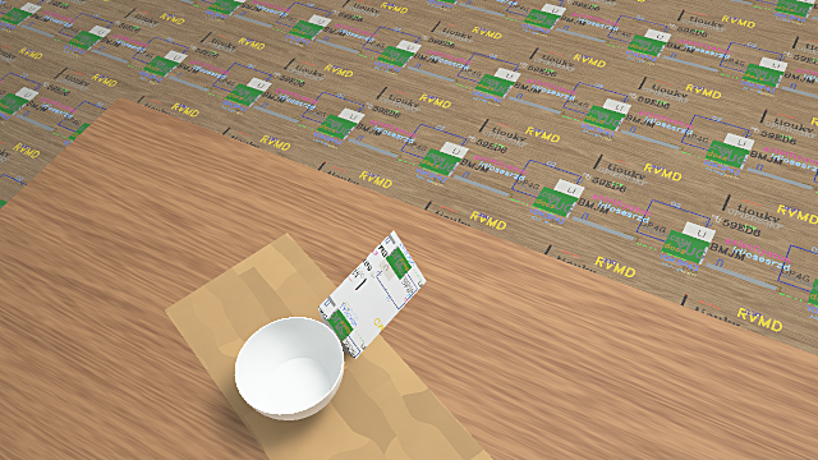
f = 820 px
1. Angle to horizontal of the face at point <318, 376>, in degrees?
0
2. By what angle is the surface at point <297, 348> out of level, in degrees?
56
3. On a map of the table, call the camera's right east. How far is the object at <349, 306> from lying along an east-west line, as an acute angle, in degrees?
51
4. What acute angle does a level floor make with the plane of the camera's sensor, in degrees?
39
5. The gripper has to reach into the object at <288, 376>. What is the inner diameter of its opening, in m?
0.139
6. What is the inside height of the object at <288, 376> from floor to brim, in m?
0.061
